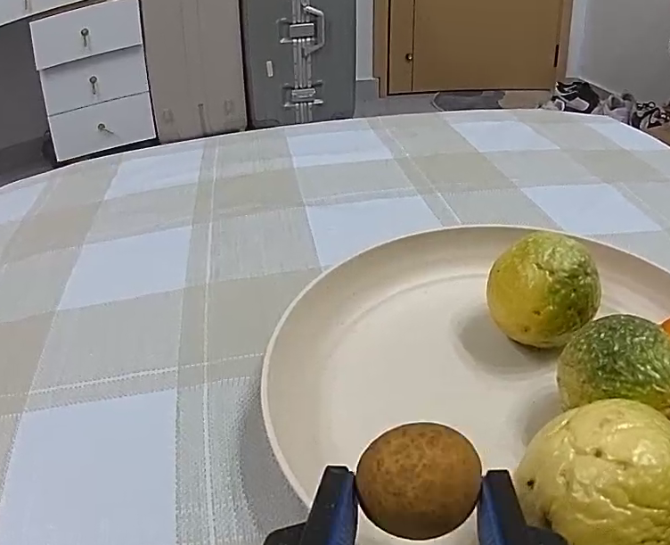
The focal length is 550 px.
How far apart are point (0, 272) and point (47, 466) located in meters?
0.228

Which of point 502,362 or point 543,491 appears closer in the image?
point 543,491

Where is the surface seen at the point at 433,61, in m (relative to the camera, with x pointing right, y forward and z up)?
(0.551, 3.107, 1.285)

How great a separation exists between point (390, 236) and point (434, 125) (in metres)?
0.255

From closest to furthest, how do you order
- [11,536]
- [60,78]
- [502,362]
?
[11,536], [502,362], [60,78]

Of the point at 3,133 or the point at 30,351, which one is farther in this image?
the point at 3,133

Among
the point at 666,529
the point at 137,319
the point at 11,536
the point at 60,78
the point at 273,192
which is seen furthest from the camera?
the point at 60,78

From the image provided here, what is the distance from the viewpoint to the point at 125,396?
10.21 inches

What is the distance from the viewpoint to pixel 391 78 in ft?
10.230

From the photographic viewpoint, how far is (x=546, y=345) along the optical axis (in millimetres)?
243

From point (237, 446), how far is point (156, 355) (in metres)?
0.084

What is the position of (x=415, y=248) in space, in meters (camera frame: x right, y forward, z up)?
(0.045, 0.307, 0.014)

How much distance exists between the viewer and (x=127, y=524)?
19.6cm

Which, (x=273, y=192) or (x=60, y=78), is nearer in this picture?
(x=273, y=192)

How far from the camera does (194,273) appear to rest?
1.151 ft

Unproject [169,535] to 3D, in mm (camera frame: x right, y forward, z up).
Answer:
(-68, 191, -100)

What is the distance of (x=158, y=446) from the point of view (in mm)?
231

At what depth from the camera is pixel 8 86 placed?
2467 mm

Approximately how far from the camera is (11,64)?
7.858 ft

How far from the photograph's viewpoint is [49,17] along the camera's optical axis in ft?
6.777

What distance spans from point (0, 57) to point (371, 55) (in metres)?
2.094

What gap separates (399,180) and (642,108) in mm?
2164

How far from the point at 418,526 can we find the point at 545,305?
148 millimetres
